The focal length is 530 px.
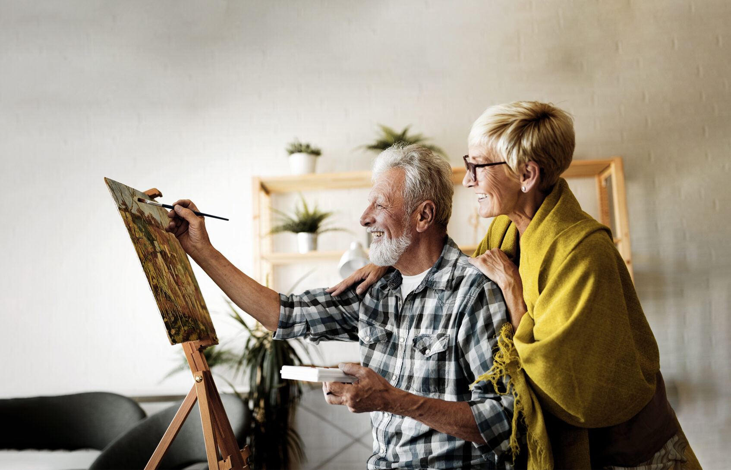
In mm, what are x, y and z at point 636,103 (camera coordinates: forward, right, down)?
(3148, 1616, -787)

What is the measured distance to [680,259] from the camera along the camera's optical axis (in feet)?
9.93

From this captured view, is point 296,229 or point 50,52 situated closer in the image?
point 296,229

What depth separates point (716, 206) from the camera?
9.92 ft

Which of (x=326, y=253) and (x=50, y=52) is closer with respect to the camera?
(x=326, y=253)

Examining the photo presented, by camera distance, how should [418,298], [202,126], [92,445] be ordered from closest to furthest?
[418,298] < [92,445] < [202,126]

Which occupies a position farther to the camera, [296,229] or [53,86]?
[53,86]

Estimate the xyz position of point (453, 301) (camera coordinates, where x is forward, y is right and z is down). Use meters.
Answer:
(1.49, 0.25, 0.19)

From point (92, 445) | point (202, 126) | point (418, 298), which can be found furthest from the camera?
point (202, 126)

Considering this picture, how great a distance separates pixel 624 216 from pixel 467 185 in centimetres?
170

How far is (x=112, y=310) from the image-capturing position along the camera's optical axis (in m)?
3.31

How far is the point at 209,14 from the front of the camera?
3410 mm

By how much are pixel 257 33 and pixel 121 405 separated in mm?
2374

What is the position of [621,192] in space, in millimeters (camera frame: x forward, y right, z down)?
(2828, 1373, -228)

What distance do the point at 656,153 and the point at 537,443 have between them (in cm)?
245

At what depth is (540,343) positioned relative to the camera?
3.92 feet

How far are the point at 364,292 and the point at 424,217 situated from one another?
0.33m

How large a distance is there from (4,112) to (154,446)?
8.27 ft

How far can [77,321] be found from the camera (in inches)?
131

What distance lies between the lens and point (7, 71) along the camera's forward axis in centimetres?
354

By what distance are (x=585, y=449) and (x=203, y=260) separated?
119 centimetres

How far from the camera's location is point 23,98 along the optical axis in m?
3.53

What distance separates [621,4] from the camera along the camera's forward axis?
3.19m
